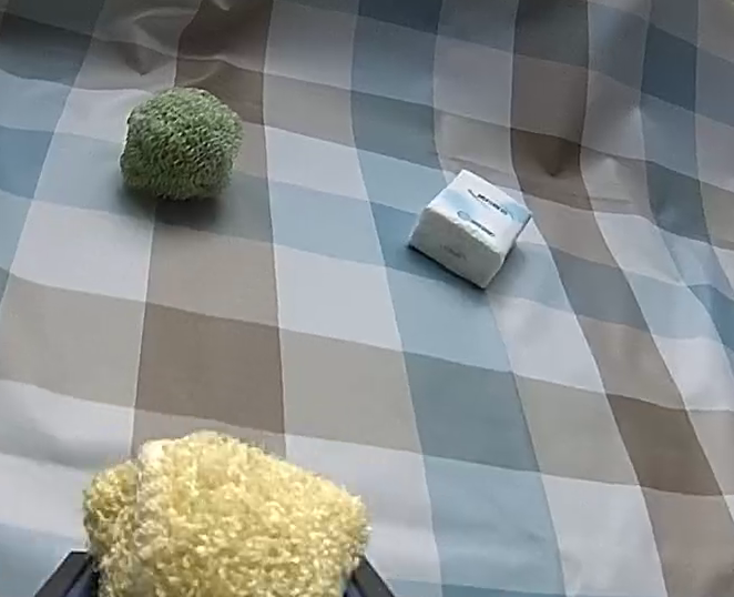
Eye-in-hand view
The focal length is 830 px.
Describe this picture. A fuzzy yellow item is at the bottom edge near dark gripper tips, with a round green textured object and a small white packet lying on a cloth.
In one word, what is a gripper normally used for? Grasping
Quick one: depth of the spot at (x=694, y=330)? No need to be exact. 0.53 m
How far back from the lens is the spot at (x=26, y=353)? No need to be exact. 0.31 m
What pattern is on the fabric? a checked pattern
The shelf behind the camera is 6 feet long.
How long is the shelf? 6 feet
